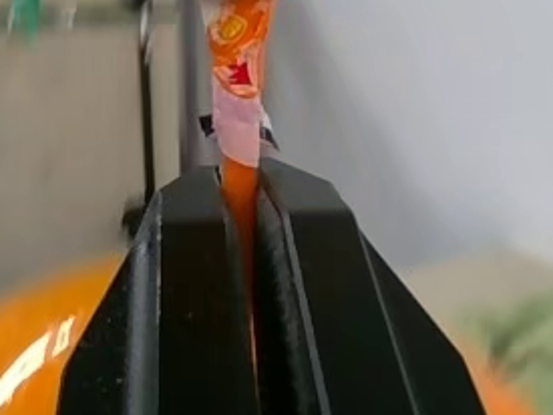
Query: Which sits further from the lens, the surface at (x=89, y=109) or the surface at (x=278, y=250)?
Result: The surface at (x=89, y=109)
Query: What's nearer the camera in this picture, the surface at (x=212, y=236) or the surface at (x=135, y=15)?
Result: The surface at (x=212, y=236)
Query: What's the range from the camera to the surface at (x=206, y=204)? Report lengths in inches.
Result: 3.2 inches
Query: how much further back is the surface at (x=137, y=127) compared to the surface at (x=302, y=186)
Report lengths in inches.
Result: 36.8 inches
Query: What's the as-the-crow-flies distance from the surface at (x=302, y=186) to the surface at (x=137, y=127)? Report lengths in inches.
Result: 37.7 inches
